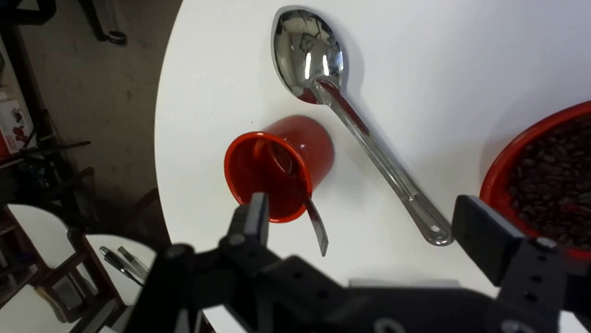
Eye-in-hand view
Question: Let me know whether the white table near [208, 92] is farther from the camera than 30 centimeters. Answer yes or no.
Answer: yes

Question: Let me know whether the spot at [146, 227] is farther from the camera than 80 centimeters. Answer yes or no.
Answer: yes

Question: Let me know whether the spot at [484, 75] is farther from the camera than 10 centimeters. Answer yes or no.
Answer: yes

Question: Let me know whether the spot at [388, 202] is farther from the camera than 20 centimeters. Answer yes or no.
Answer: yes

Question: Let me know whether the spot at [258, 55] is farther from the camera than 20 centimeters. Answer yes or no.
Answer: yes

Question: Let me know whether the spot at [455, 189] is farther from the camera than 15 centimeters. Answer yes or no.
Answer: yes

